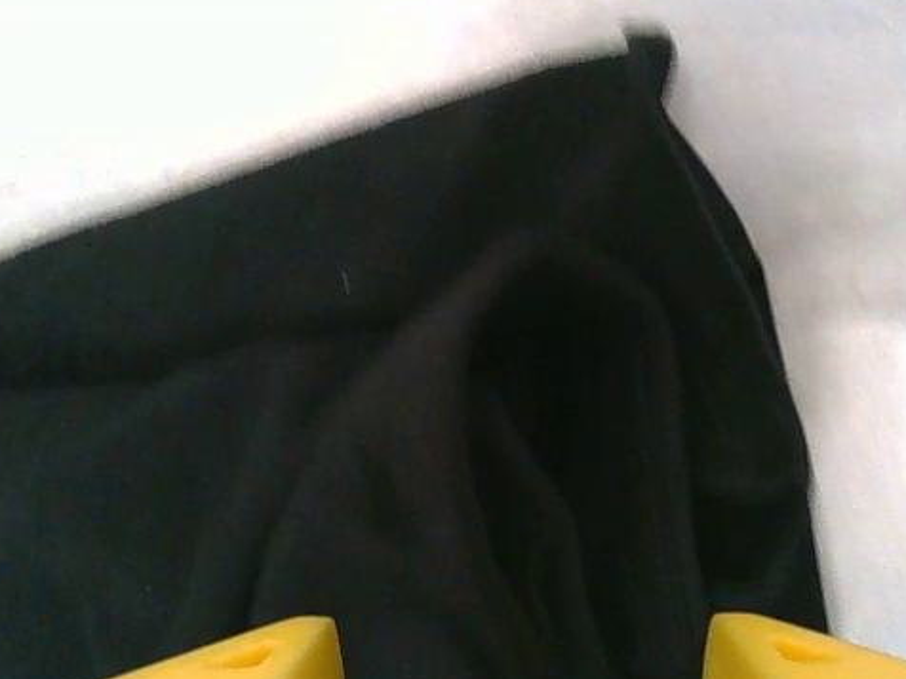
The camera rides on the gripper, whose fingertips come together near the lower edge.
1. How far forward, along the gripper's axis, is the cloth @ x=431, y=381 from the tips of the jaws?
approximately 6.0 cm
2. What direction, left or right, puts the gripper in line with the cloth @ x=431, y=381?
left
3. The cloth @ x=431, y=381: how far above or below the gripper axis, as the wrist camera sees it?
up: 0.8 cm
